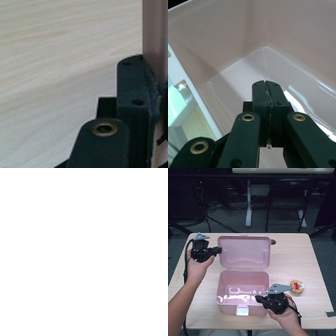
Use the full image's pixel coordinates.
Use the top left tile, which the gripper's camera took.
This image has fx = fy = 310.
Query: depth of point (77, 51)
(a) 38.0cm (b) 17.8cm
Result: (a) 38.0cm
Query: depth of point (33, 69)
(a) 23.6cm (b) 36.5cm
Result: (b) 36.5cm
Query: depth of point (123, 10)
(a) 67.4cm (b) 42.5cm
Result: (b) 42.5cm
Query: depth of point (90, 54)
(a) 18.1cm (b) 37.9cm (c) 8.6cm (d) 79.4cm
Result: (b) 37.9cm
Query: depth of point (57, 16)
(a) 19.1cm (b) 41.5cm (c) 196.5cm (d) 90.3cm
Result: (b) 41.5cm
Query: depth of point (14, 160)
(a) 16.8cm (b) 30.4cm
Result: (b) 30.4cm
